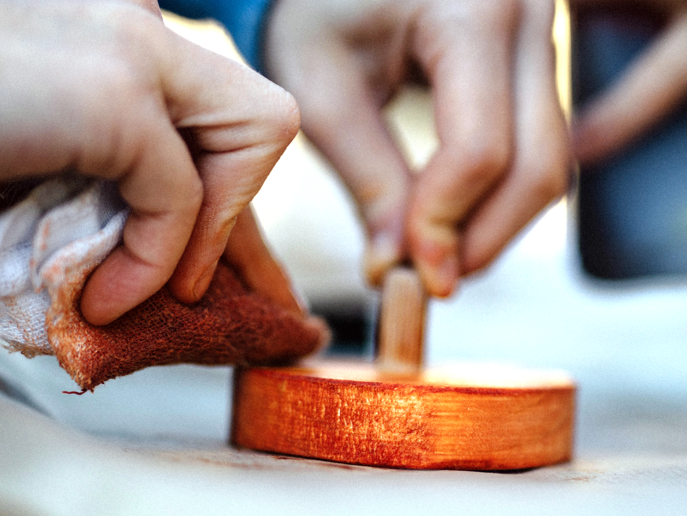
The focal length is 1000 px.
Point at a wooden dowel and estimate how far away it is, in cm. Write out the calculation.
Position in the image: (402, 323)
Edges: (397, 373), (404, 268)
Span in pixels = √((404 - 397)² + (373 - 268)²) = 105 px
Physical span ≈ 2.6 cm
Depth = focal length · physical span / span in pixels = 1000 · 2.6 / 105 = 24.8 cm
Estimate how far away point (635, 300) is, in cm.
43.6
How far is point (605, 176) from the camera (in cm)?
37.6
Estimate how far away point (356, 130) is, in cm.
25.0
